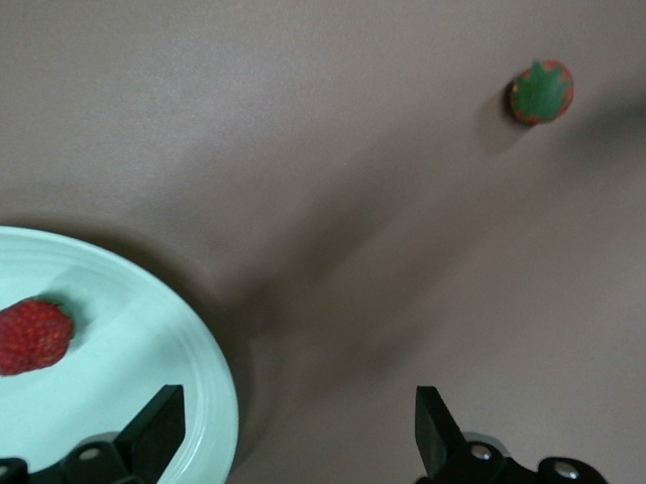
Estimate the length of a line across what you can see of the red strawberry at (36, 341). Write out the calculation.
Actual size ≈ 3.1 cm
Edges: (36, 297), (36, 368)
Size in pixels = 368 − 297 = 71 px
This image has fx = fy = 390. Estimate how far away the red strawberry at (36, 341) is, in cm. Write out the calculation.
Distance from the camera = focal length × actual size / size in pixels = 390 × 3.1 / 71 = 17.0 cm
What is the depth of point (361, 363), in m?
0.237
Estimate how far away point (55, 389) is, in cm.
19.8
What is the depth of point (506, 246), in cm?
24.2
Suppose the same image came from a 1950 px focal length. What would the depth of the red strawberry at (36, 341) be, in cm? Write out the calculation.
Distance from the camera = focal length × actual size / size in pixels = 1950 × 3.1 / 71 = 85.1 cm
